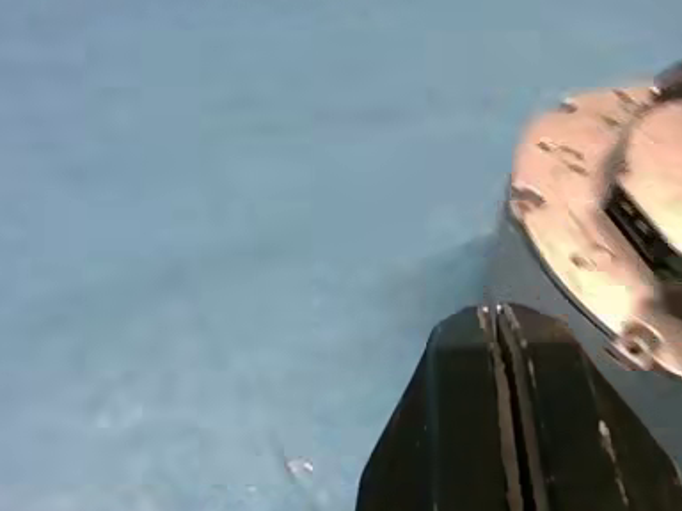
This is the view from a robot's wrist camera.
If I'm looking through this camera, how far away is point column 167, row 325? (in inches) 5.5 in
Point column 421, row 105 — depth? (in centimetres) 19.4 cm
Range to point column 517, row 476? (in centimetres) 6.3 cm
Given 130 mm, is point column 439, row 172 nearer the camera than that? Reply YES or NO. NO
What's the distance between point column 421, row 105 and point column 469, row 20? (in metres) 0.055 m
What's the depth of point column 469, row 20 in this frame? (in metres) 0.229 m
